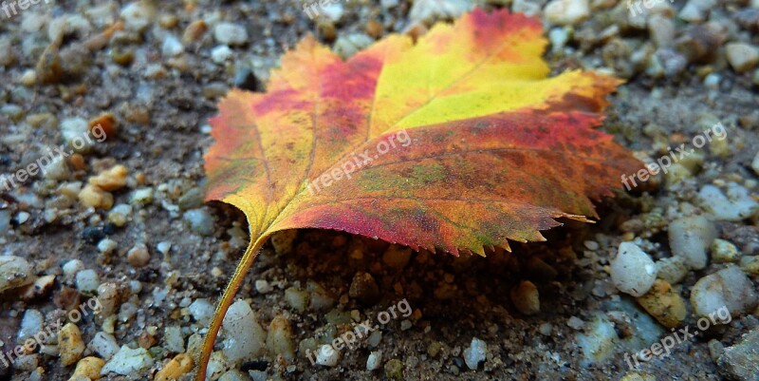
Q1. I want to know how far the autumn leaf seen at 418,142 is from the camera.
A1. Its depth is about 10.3 cm.

